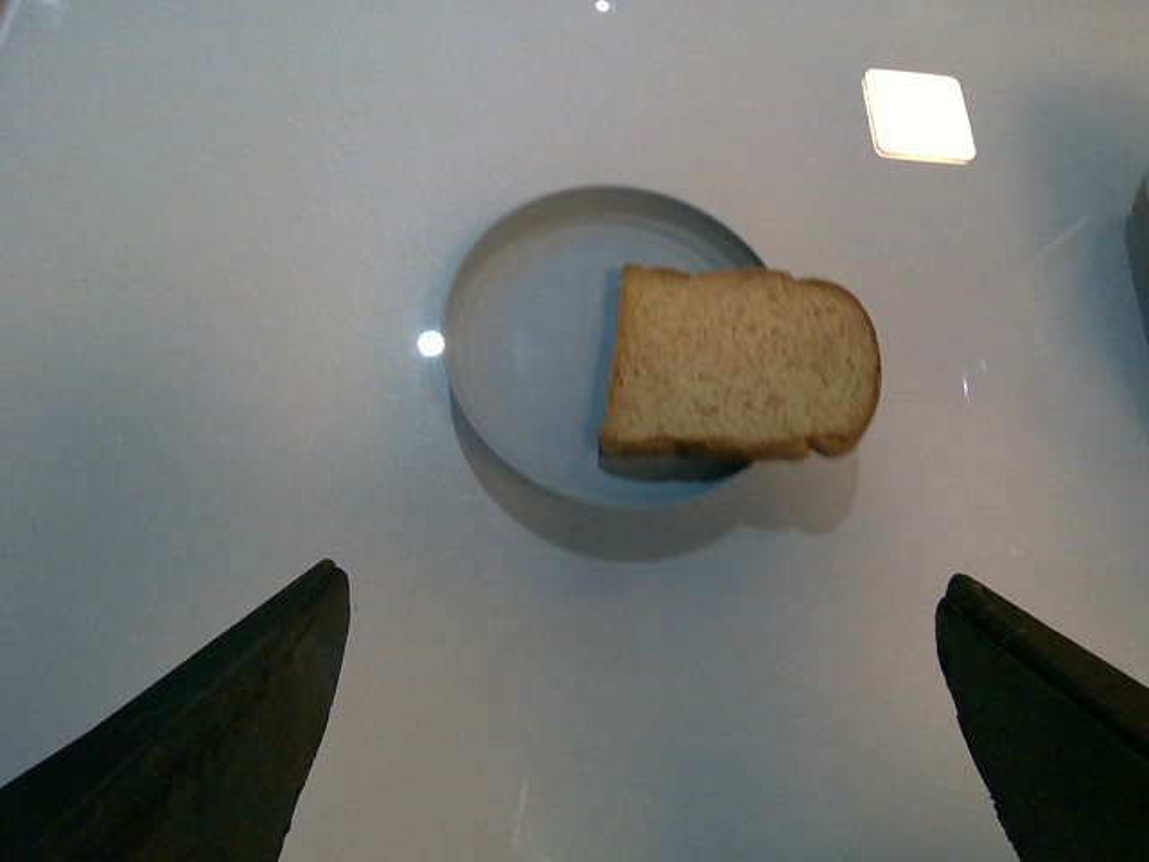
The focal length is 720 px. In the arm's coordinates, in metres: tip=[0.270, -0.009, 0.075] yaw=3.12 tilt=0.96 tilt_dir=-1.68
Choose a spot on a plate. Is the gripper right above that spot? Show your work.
Plate: pixel (523, 331)
Where the gripper would land: (510, 715)
Offset right in the image: about -0.003 m
Offset up in the image: about 0.200 m
Image right, in the arm's axes = (cos(yaw), sin(yaw)) = (cos(3.12), sin(3.12)) = (-1.000, 0.022)
Image up, in the arm's axes = (-sin(yaw), cos(yaw)) = (-0.022, -1.000)
Move = offset right * image right + offset up * image up = -0.003 * (-1.000, 0.022) + 0.200 * (-0.022, -1.000) = (-0.001, -0.200) m
Goal = tip + move = (0.270, -0.009) + (-0.001, -0.200) = (0.269, -0.209) m
Length of the move = sqrt((-0.001)^2 + (-0.200)^2) = 0.200 m
Lined up (within 0.02 m)? 0.200 >= 0.02, so no
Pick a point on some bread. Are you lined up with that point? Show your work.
Bread: pixel (740, 365)
Where the gripper would land: (510, 715)
Offset right in the image: about 0.108 m
Offset up in the image: about 0.169 m
Image right, in the arm's axes = (cos(yaw), sin(yaw)) = (cos(3.12), sin(3.12)) = (-1.000, 0.022)
Image up, in the arm's axes = (-sin(yaw), cos(yaw)) = (-0.022, -1.000)
Move = offset right * image right + offset up * image up = 0.108 * (-1.000, 0.022) + 0.169 * (-0.022, -1.000) = (-0.112, -0.167) m
Goal = tip + move = (0.270, -0.009) + (-0.112, -0.167) = (0.158, -0.176) m
Length of the move = sqrt((-0.112)^2 + (-0.167)^2) = 0.201 m
Lined up (within 0.02 m)? 0.201 >= 0.02, so no
